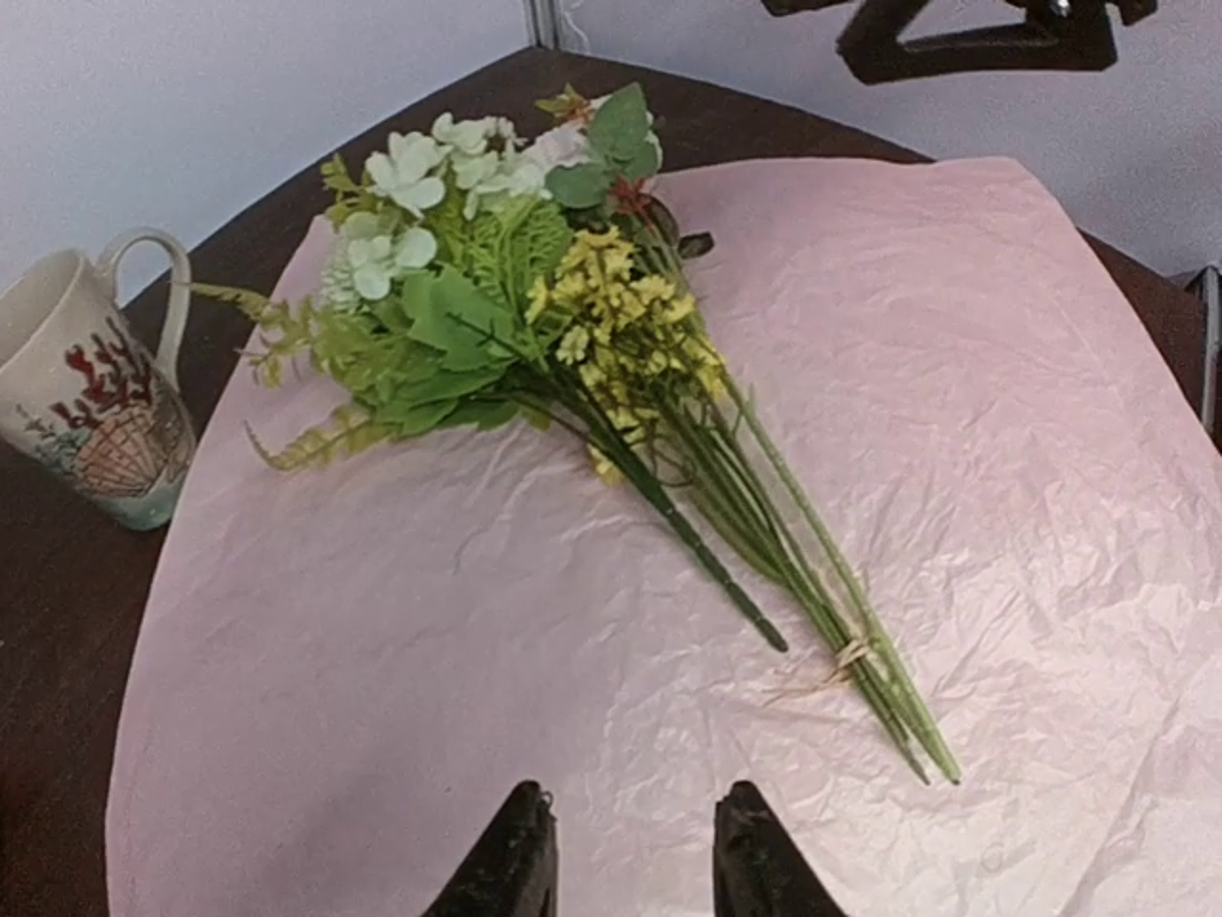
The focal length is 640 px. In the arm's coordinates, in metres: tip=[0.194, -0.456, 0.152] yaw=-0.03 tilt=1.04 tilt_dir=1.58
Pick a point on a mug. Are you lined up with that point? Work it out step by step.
Mug: at (90, 405)
Where the gripper would land, going straight down: (656, 846)
Gap right in the image: about -0.249 m
Gap up in the image: about 0.141 m
Image right, in the arm's axes = (cos(yaw), sin(yaw)) = (cos(-0.03), sin(-0.03)) = (1.000, -0.030)
Image up, in the arm's axes = (-sin(yaw), cos(yaw)) = (0.030, 1.000)
Move = gap right * image right + gap up * image up = -0.249 * (1.000, -0.030) + 0.141 * (0.030, 1.000) = (-0.245, 0.148) m
Target = tip + move = (0.194, -0.456) + (-0.245, 0.148) = (-0.051, -0.308) m
Length of the move = sqrt((-0.245)^2 + 0.148^2) = 0.286 m
Lined up (within 0.02 m)? 0.286 >= 0.02, so no
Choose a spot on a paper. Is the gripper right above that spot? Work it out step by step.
Paper: at (396, 635)
Where the gripper would land, going straight down: (656, 846)
Gap right in the image: about -0.107 m
Gap up in the image: about 0.080 m
Image right, in the arm's axes = (cos(yaw), sin(yaw)) = (cos(-0.03), sin(-0.03)) = (1.000, -0.030)
Image up, in the arm's axes = (-sin(yaw), cos(yaw)) = (0.030, 1.000)
Move = gap right * image right + gap up * image up = -0.107 * (1.000, -0.030) + 0.080 * (0.030, 1.000) = (-0.105, 0.083) m
Target = tip + move = (0.194, -0.456) + (-0.105, 0.083) = (0.089, -0.373) m
Length of the move = sqrt((-0.105)^2 + 0.083^2) = 0.134 m
Lined up (within 0.02 m)? 0.134 >= 0.02, so no
